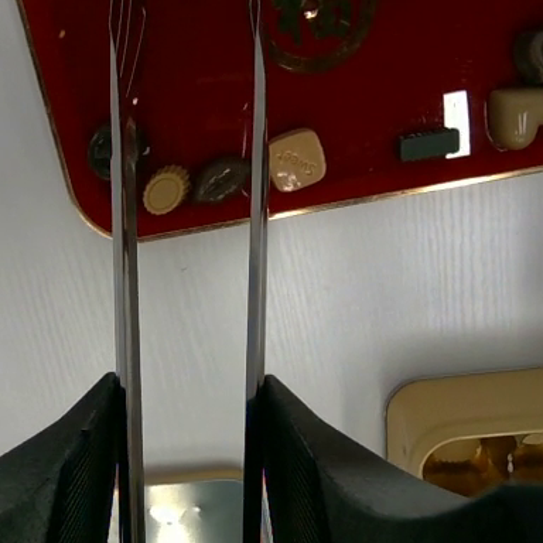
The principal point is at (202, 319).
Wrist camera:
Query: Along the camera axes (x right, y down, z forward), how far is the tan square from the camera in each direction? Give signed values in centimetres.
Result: 4.3, -7.2, 24.9
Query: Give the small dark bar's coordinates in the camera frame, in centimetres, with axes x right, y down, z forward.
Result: 10.1, -7.8, 24.6
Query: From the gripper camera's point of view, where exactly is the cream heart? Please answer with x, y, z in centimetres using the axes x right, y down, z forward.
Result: 13.9, -8.8, 23.8
